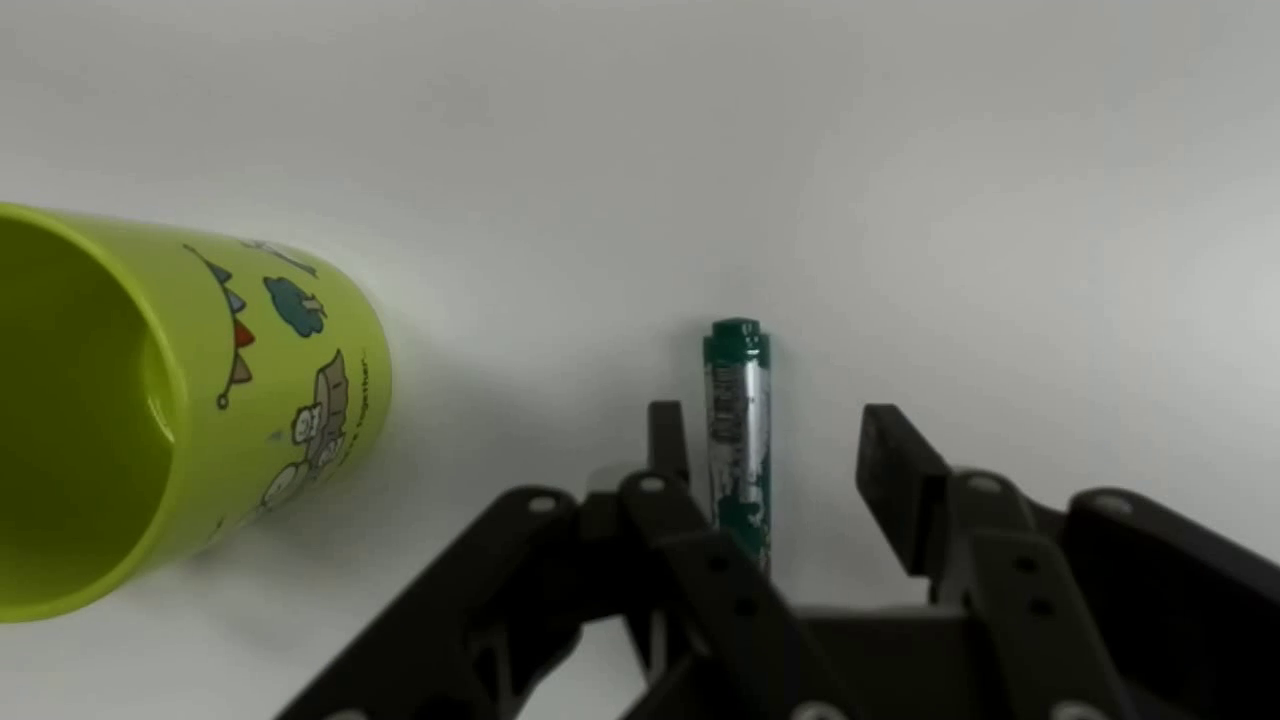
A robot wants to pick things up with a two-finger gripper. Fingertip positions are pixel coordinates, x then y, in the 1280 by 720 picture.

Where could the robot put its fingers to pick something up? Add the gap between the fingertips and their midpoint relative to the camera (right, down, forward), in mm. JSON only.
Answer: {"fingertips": [[671, 430], [806, 427]], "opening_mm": 41, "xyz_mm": [29, 20, 225]}

